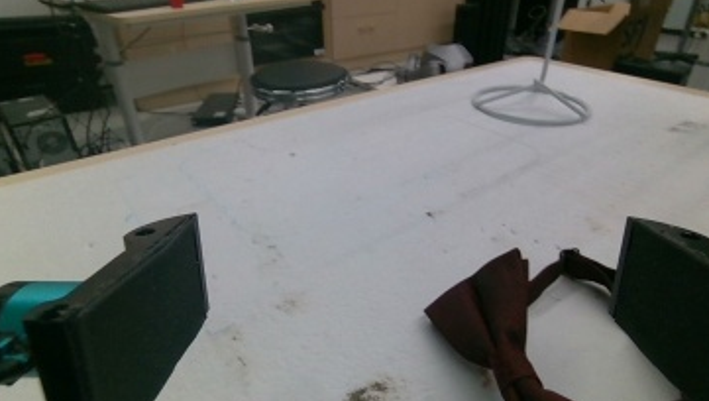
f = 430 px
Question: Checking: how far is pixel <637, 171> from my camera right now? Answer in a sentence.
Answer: It's roughly 367 mm from the lens.

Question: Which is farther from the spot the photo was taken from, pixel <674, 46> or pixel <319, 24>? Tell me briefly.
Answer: Pixel <674, 46>.

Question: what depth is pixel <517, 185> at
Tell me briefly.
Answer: Around 349 mm.

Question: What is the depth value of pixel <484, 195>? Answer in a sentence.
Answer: It's 335 mm away.

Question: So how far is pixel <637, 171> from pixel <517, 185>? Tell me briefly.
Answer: Roughly 116 mm in a straight line.

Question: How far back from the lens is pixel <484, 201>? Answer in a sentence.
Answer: That's 327 mm.

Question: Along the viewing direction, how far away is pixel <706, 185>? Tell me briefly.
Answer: Depth: 345 mm.

